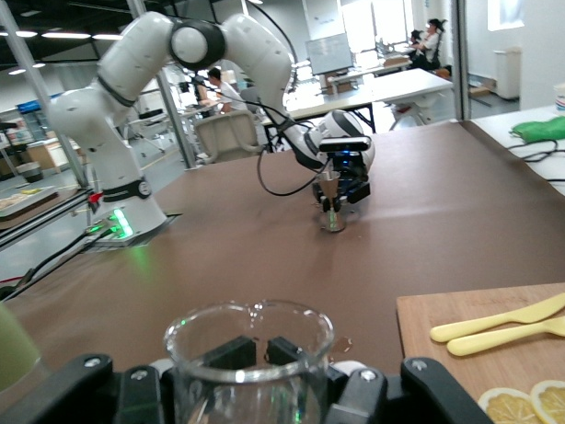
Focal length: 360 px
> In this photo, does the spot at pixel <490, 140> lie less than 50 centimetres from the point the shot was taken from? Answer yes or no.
No.
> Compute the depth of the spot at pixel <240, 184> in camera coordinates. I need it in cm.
It's roughly 122.9 centimetres from the lens.
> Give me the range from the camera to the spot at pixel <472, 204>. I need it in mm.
708 millimetres or so.
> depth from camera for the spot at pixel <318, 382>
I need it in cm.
Roughly 10.9 centimetres from the viewpoint.
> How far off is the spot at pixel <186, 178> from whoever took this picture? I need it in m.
1.488 metres, roughly.
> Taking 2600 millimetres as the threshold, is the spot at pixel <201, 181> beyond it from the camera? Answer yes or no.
No.
